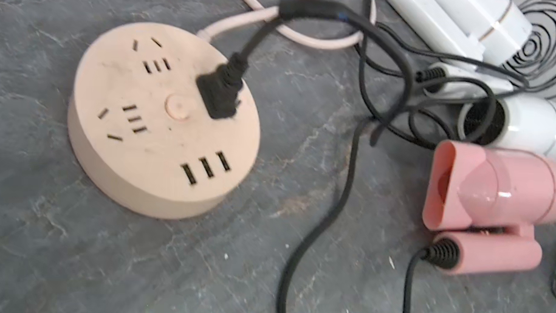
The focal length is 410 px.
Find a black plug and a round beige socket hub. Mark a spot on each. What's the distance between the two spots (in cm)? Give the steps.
Black plug: at (222, 84), depth ≈ 23.5 cm
Round beige socket hub: at (165, 157), depth ≈ 22.3 cm
Offset in the image plane ≈ 5.0 cm
Depth offset = 23.5 − 22.3 = 1.2 cm
Straight-line distance = √(offset in the image plane² + depth offset²) = √(5.0² + 1.2²) = 5.1 cm
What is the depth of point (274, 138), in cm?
30.6
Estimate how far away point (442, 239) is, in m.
0.336
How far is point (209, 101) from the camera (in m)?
0.246
